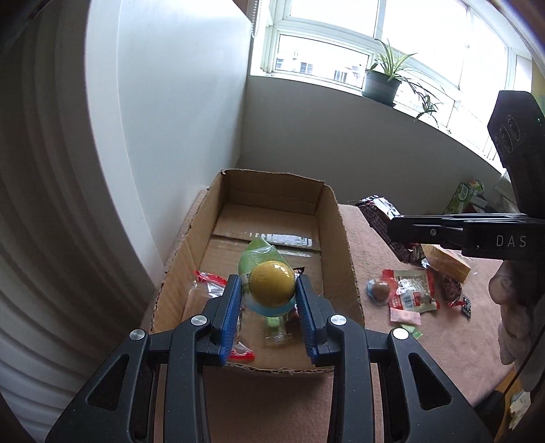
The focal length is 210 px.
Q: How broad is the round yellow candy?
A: I'd put it at 2.6cm.
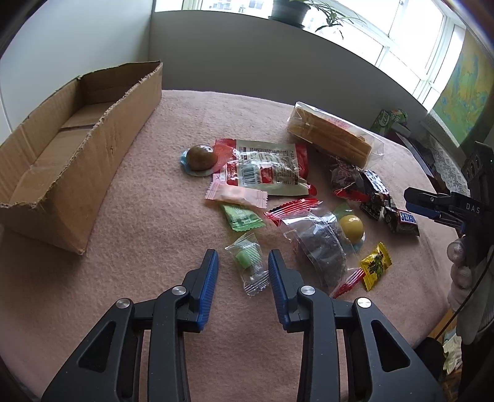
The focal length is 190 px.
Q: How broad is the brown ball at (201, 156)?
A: I'd put it at 2.6cm.
